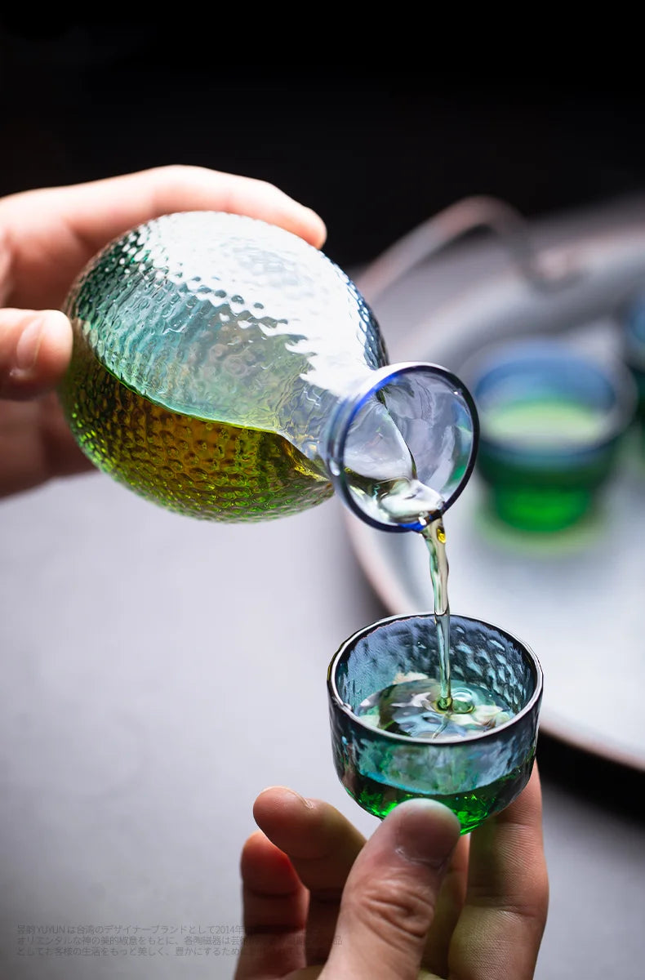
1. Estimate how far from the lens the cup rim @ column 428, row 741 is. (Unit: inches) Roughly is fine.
15
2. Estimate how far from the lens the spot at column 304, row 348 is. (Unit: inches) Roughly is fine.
16
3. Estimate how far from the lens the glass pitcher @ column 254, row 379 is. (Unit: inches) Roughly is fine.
16
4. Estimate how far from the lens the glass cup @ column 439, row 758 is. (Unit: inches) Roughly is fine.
15
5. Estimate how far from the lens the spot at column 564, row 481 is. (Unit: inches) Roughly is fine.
23
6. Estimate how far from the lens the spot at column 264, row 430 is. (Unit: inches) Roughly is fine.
16
